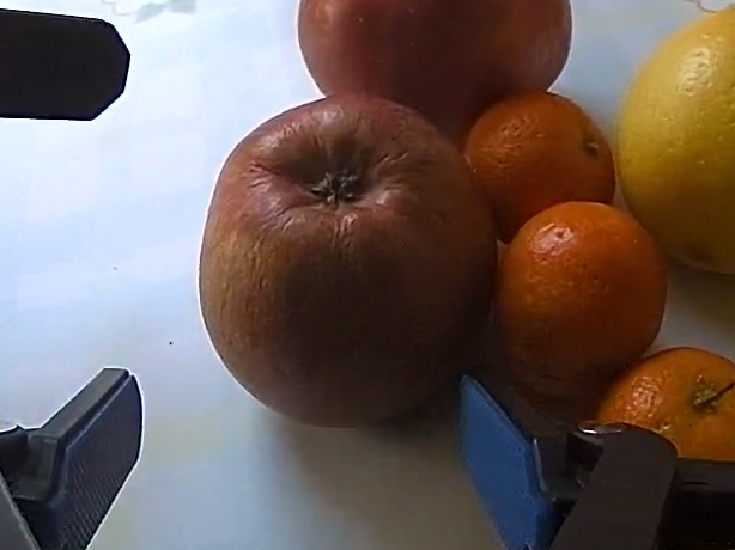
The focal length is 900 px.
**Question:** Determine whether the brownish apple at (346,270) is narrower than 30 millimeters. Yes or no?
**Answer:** No.

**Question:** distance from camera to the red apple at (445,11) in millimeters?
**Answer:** Approx. 200 millimeters.

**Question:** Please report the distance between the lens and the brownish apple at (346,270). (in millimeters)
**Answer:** Approx. 155 millimeters.

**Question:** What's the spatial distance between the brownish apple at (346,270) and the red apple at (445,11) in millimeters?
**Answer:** Approx. 75 millimeters.

